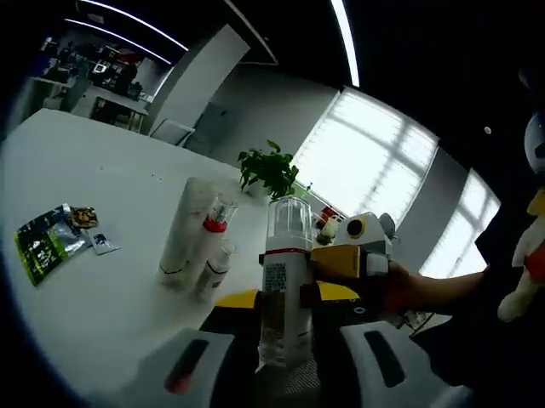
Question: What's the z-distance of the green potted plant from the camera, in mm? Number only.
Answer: 976

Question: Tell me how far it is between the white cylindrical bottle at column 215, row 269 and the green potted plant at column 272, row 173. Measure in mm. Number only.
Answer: 791

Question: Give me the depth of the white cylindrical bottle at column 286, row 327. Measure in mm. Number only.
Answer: 93

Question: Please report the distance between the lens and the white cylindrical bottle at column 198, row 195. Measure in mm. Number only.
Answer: 204

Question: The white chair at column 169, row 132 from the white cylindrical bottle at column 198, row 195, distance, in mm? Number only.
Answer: 1198

